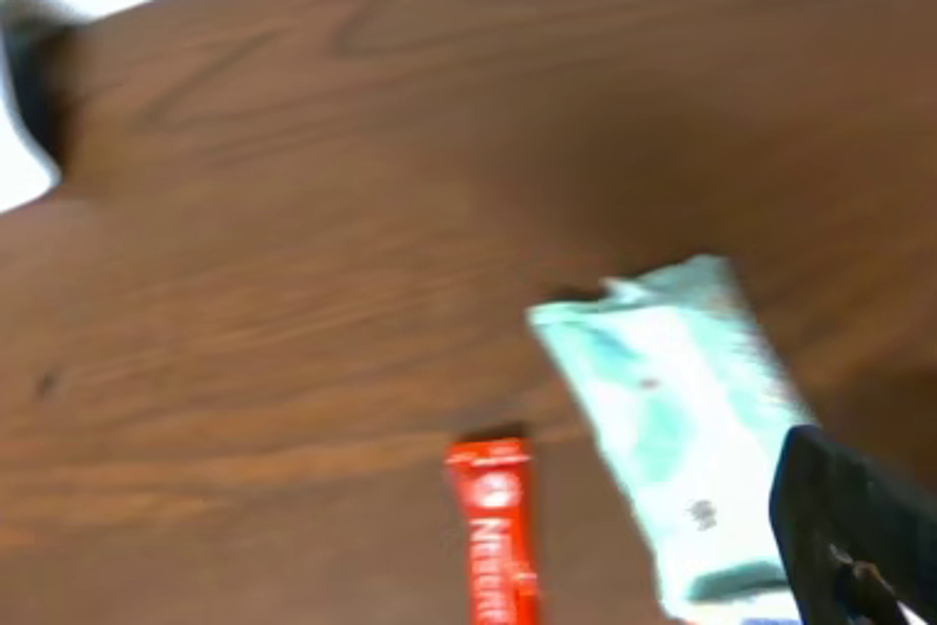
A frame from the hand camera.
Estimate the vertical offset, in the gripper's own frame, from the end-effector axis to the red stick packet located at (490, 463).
18.0 cm down.

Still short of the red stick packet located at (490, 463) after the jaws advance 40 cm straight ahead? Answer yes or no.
No.

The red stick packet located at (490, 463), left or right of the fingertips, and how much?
6.0 cm to the right.

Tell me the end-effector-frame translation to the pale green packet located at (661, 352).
12.8 cm to the right; 12.3 cm down; 21.2 cm forward.

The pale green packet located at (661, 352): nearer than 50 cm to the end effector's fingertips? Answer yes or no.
Yes.

